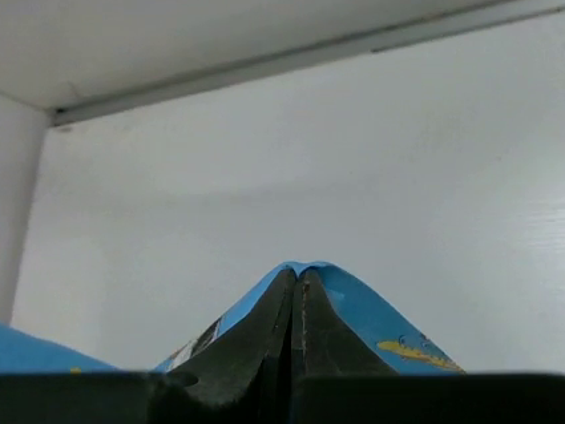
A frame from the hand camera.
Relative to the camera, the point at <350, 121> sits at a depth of 59.8 cm.
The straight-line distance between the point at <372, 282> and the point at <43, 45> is 54.1 cm.
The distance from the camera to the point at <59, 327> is 77.8 cm.
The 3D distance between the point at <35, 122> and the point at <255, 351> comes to 95.9 cm.
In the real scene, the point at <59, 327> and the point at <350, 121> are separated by 51.5 cm, point to point.
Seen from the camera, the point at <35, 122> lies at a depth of 93.1 cm.
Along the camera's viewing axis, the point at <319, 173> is 60.2 cm out.
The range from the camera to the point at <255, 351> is 8.7 cm.
